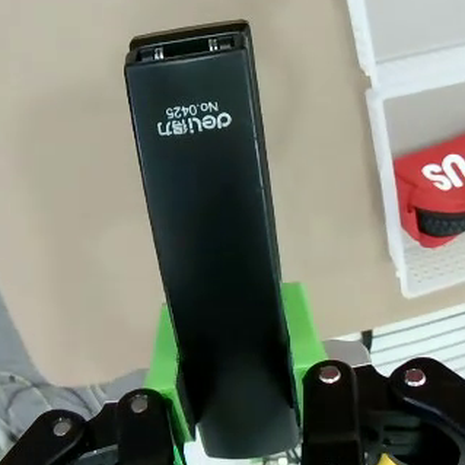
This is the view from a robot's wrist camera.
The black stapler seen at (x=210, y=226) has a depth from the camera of 11 cm.
